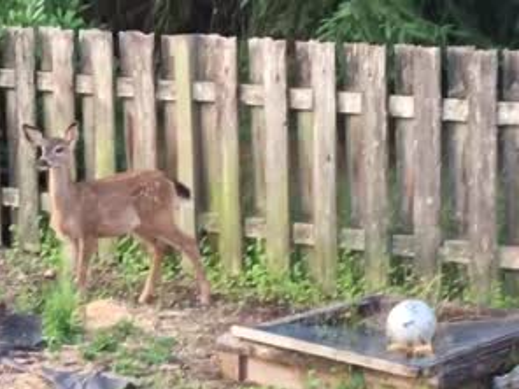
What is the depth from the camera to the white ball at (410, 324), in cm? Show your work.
Edges: (385, 321), (436, 321)
Actual span across the view ~ 22.9 cm
Apparent span = 436 - 385 = 51 px
Focal length ~ 1880 px
Distance = focal length * actual span / apparent span = 1880 * 22.9 / 51 = 844.2 cm
